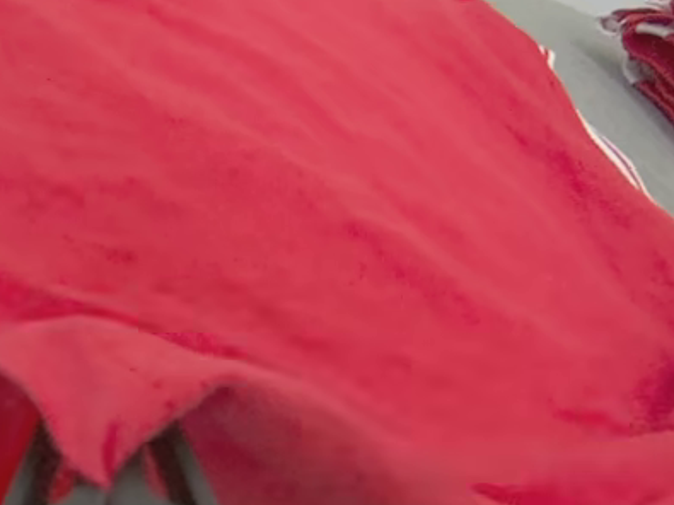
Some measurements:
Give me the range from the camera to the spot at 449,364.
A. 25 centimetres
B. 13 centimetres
A.
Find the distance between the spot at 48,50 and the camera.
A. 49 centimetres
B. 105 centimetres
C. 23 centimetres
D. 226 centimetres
C.
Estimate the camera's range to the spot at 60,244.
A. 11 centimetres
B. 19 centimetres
B.
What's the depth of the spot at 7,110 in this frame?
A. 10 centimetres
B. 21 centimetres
B.
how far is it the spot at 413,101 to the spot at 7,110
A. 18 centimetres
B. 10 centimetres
A.
